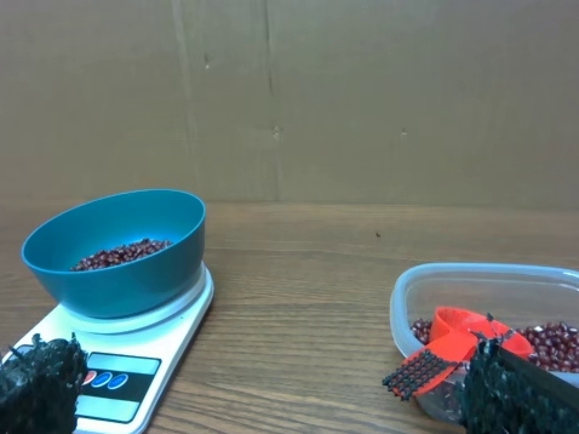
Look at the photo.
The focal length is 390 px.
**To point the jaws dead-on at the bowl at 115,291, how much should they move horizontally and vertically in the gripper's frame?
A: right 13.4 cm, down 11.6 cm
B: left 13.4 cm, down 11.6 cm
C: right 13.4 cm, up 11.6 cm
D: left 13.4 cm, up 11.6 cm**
B

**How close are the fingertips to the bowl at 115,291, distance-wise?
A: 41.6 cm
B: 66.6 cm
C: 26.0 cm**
C

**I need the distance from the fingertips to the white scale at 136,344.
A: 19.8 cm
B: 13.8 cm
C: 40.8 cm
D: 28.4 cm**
D

